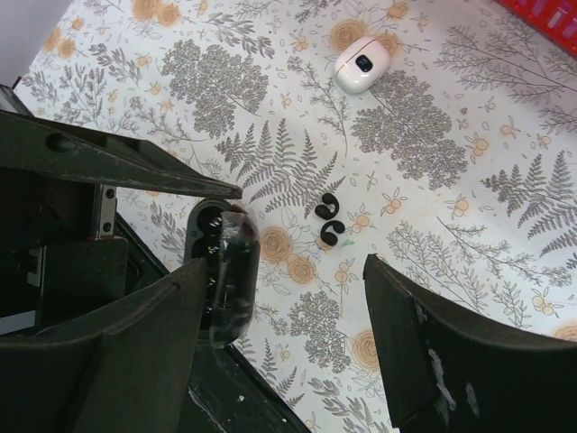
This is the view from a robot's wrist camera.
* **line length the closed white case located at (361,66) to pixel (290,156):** 115 mm
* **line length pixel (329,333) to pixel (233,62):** 326 mm
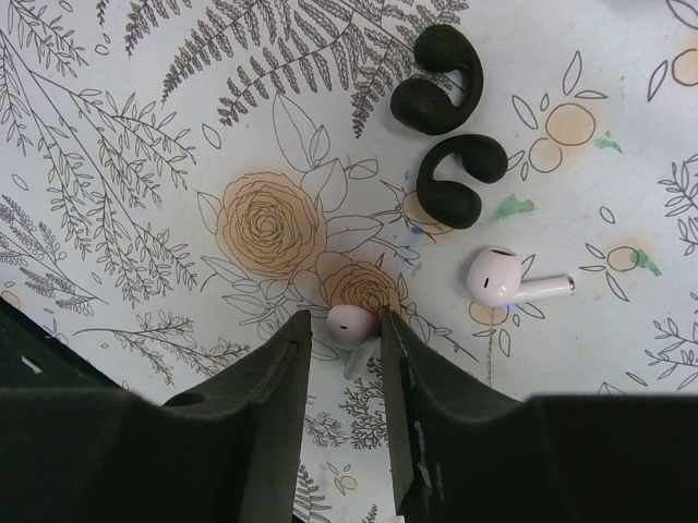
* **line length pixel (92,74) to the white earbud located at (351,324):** 124 mm
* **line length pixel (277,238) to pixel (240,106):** 45 mm
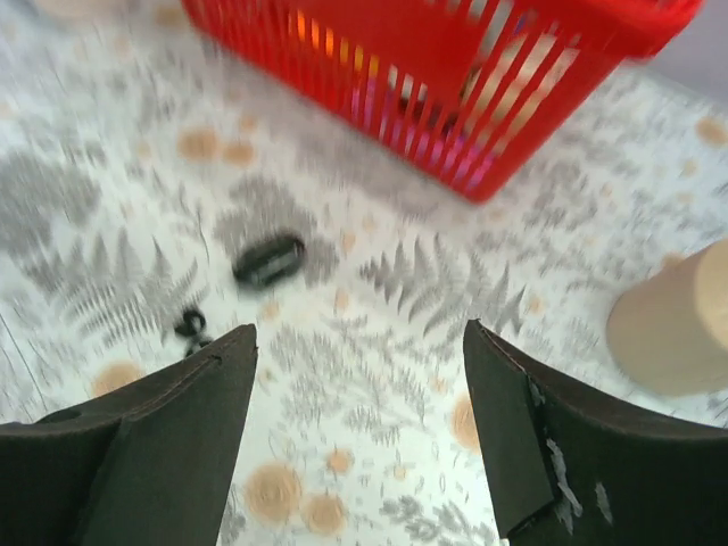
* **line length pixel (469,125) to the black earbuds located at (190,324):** 278 mm
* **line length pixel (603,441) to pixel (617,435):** 3 mm
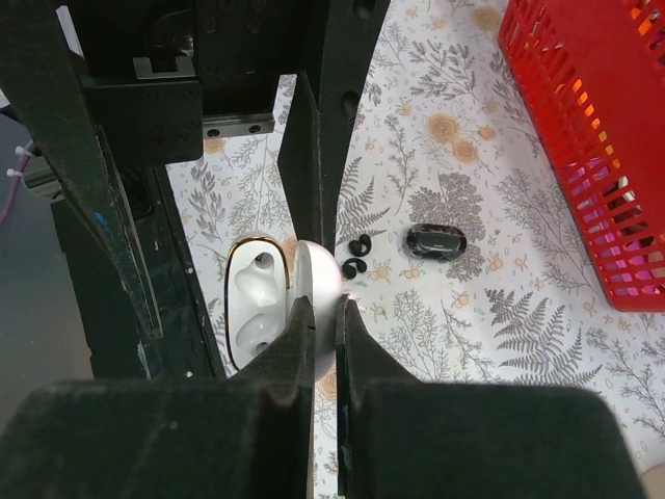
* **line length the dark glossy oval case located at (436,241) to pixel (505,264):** 90 mm
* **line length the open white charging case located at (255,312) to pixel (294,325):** 42 mm
